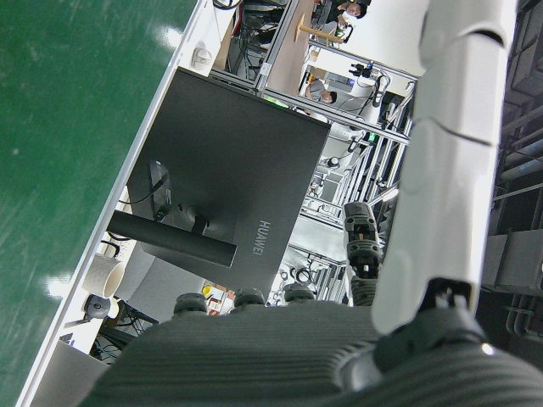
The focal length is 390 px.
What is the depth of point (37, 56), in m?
0.143
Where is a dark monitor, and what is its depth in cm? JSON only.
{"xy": [238, 154], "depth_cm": 57.0}
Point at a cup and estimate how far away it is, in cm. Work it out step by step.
Pixel: (103, 280)
Edge pixels: (96, 295), (112, 258)
Size in the image = sqrt((112 - 96)**2 + (295 - 258)**2) = 40 px
Physical size ~ 8.1 cm
Depth = focal length * physical size / size in the image = 390 * 8.1 / 40 = 79.0 cm
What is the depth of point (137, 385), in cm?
8.0
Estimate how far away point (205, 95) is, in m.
0.522
